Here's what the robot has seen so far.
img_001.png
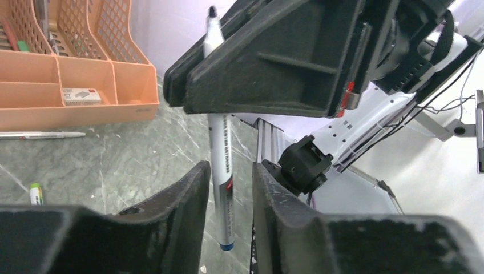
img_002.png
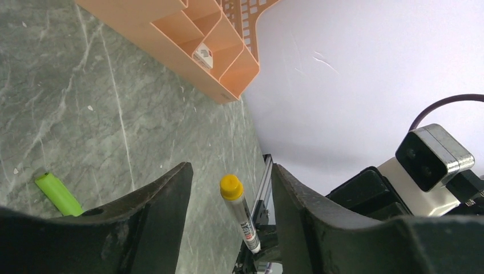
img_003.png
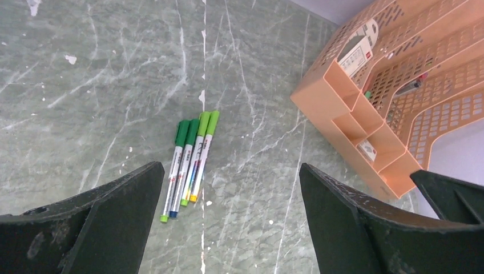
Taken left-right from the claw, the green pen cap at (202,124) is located 2.1 inches to the left.
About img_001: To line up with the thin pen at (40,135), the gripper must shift left.
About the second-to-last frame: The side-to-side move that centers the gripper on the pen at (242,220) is 0.3 inches to the right.
